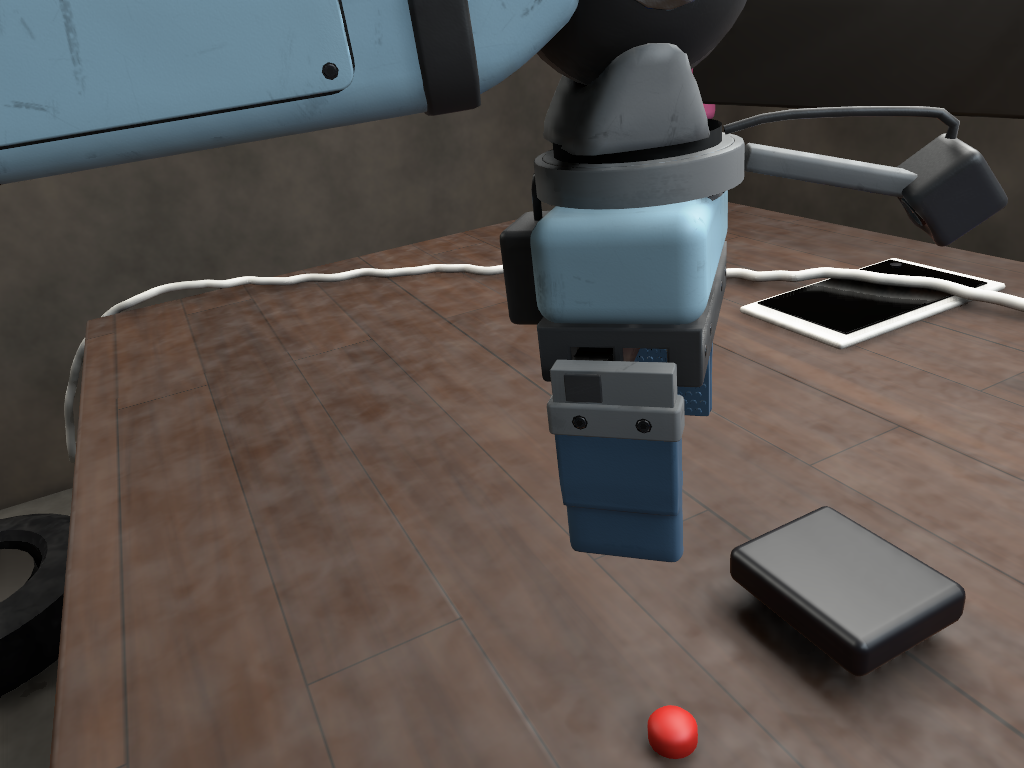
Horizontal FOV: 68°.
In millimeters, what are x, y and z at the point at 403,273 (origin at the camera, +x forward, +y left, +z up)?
(1417, 204, 208)

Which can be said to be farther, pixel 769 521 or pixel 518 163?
pixel 518 163

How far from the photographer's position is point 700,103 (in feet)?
0.73

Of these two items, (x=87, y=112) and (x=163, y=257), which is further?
(x=163, y=257)

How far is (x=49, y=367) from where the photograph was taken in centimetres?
229.6

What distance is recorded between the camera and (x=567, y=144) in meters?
0.24

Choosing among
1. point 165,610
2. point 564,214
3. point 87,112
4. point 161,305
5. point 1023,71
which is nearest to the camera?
point 87,112

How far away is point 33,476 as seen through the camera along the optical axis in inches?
93.73

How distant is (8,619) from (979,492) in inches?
73.02

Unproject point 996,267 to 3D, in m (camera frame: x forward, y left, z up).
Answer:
(1.110, -0.713, 0.171)

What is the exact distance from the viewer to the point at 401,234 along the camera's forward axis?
8.692 feet

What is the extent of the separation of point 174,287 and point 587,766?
1269 mm

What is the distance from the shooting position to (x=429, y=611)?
590 millimetres

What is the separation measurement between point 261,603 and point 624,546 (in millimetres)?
458

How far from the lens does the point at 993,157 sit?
155.2 centimetres

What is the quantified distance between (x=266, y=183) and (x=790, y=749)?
232.6cm

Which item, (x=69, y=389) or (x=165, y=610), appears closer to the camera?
(x=165, y=610)

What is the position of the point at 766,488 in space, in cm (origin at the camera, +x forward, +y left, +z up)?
(68.4, -23.1, -9.5)

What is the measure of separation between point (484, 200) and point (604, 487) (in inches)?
102.35

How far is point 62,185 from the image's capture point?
7.060 feet

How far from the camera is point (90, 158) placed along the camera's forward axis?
7.97 inches

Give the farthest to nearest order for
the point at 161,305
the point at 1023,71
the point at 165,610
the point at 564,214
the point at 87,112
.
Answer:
the point at 161,305 → the point at 1023,71 → the point at 165,610 → the point at 564,214 → the point at 87,112

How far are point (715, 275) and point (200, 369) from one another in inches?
39.39
